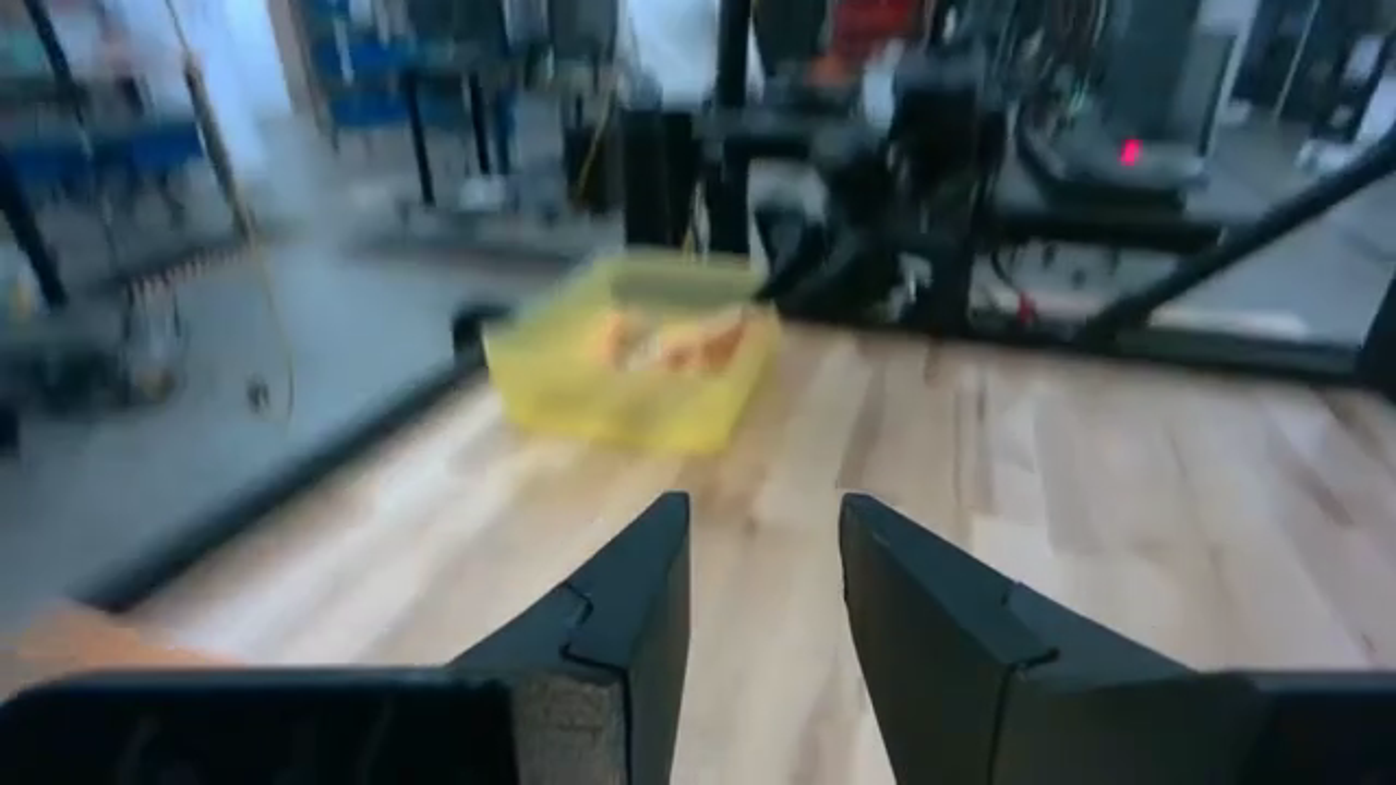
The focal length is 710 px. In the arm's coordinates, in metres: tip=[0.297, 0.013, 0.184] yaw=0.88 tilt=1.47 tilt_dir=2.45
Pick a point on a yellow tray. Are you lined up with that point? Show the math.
Yellow tray: at (662, 411)
Where the gripper would land if lowered straight down: below the image
Gap right in the image ≈ -0.036 m
Gap up in the image ≈ 0.342 m
Image right, in the arm's axes = (cos(yaw), sin(yaw)) = (cos(0.88), sin(0.88)) = (0.637, 0.771)
Image up, in the arm's axes = (-sin(yaw), cos(yaw)) = (-0.771, 0.637)
Move = gap right * image right + gap up * image up = -0.036 * (0.637, 0.771) + 0.342 * (-0.771, 0.637) = (-0.287, 0.190) m
New position = tip + move = (0.297, 0.013) + (-0.287, 0.190) = (0.010, 0.203) m
Distance to move = sqrt((-0.287)^2 + 0.190^2) = 0.344 m
Lined up (within 0.02 m)? 0.344 >= 0.02, so no
